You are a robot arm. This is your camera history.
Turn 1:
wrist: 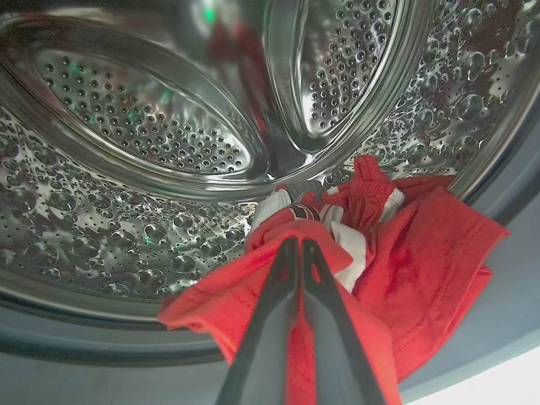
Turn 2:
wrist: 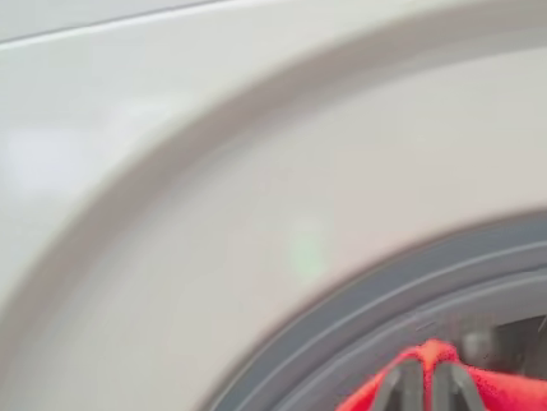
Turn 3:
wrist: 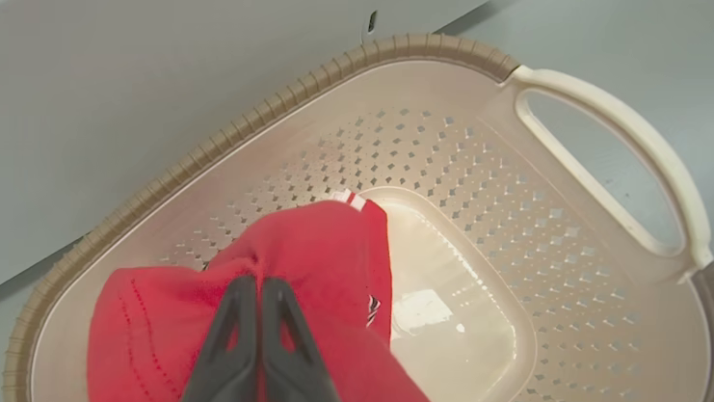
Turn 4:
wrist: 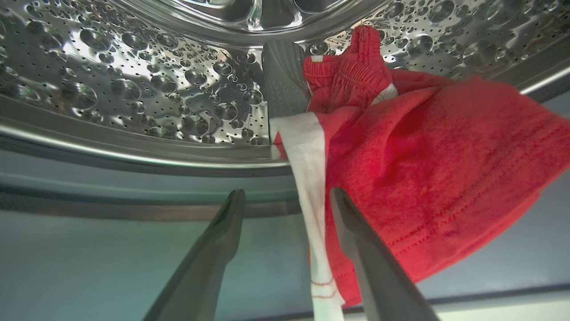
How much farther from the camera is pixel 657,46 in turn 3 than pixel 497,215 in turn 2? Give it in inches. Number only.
10
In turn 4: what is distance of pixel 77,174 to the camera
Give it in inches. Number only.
3
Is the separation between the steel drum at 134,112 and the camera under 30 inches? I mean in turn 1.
yep
